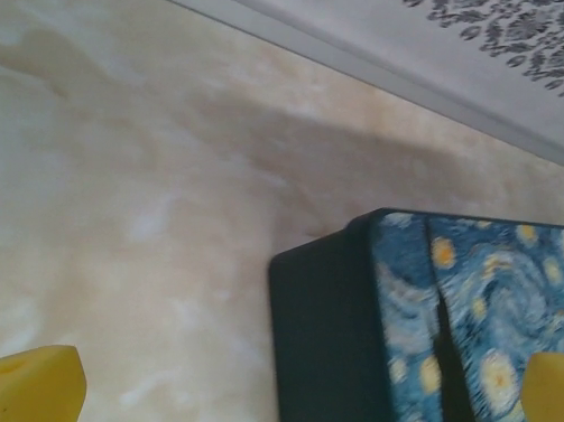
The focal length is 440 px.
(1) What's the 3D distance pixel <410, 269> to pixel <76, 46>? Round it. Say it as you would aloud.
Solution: Seventeen centimetres.
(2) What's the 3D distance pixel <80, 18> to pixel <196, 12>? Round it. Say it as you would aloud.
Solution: Six centimetres.
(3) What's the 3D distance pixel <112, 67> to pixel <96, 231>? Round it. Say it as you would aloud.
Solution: Eight centimetres.
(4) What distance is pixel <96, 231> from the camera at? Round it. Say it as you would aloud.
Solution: Eighteen centimetres.
